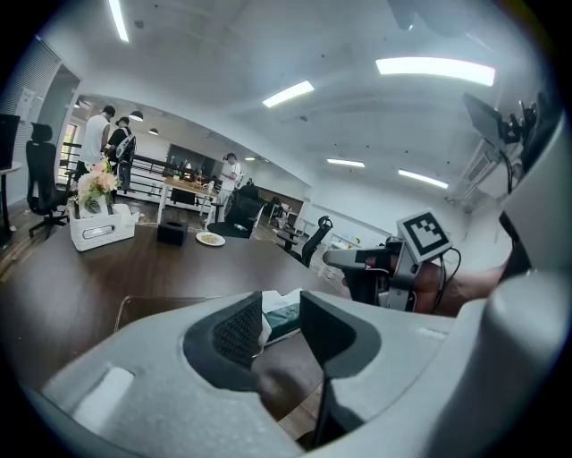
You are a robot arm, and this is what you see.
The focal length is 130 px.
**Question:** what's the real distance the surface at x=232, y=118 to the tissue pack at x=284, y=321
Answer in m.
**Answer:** 4.12

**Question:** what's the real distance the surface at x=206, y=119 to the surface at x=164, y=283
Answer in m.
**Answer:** 3.75

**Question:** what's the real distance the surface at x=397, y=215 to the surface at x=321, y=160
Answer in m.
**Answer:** 3.38

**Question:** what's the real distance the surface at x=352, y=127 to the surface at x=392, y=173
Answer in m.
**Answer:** 2.19

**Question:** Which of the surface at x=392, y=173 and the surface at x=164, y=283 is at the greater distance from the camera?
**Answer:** surface at x=392, y=173

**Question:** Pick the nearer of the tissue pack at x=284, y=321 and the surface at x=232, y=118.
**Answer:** tissue pack at x=284, y=321

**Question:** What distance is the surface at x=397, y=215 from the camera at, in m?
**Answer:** 3.47

